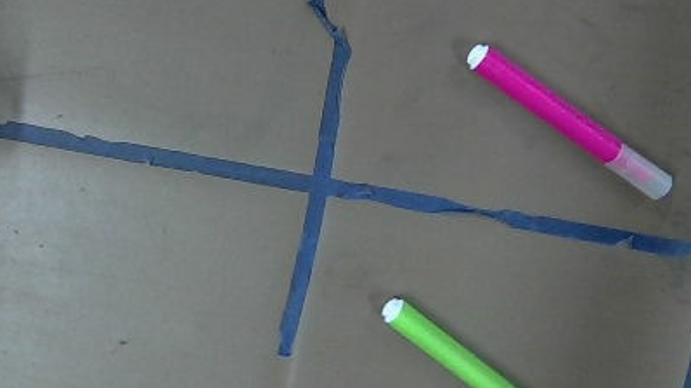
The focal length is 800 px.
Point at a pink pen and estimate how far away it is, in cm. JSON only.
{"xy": [489, 63], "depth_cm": 43.2}
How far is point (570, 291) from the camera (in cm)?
46.1
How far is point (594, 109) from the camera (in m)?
0.448
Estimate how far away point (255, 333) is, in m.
0.459
